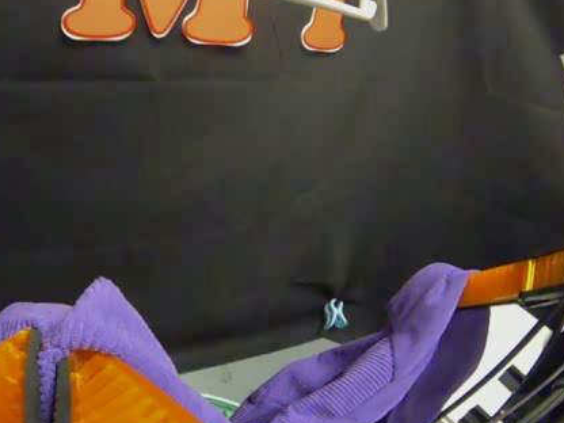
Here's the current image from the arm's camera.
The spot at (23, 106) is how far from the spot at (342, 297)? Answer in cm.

Around 135.8 cm.

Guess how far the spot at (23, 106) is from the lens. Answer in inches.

About 20.9 in.

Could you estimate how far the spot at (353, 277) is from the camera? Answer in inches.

Its depth is about 60.9 in.

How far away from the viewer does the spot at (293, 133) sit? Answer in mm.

It's roughly 939 mm from the lens.

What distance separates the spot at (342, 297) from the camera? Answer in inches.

About 63.5 in from the camera.

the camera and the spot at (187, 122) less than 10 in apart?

No.

